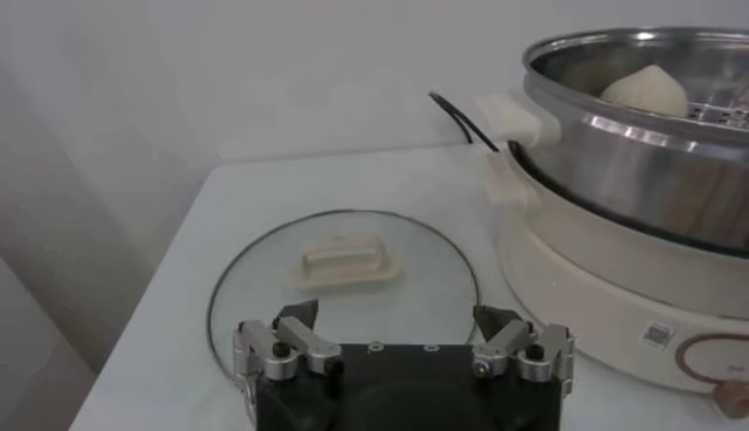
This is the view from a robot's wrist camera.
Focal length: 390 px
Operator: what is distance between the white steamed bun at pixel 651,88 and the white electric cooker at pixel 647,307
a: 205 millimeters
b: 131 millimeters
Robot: a
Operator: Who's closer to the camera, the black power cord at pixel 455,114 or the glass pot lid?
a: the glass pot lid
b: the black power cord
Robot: a
